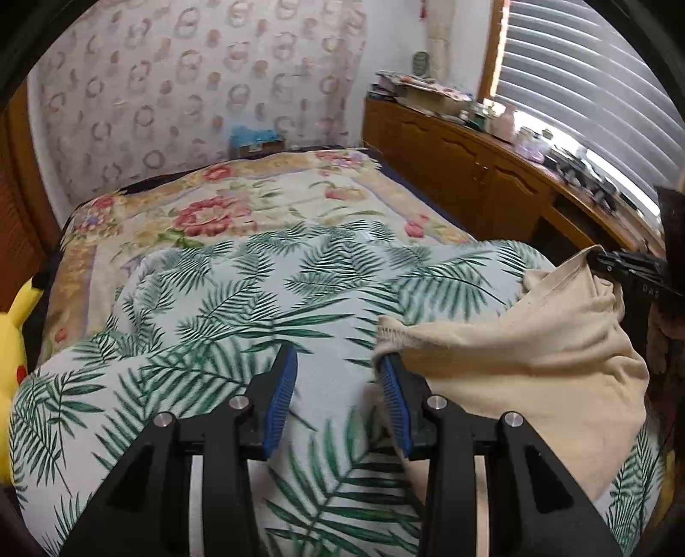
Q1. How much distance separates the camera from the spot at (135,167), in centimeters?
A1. 118.9

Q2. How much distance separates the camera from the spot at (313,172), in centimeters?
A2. 99.9

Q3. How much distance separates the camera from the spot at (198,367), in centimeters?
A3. 15.1

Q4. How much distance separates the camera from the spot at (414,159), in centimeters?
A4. 151.0

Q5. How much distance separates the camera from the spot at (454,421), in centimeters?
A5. 6.6

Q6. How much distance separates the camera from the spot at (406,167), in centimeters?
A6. 160.7

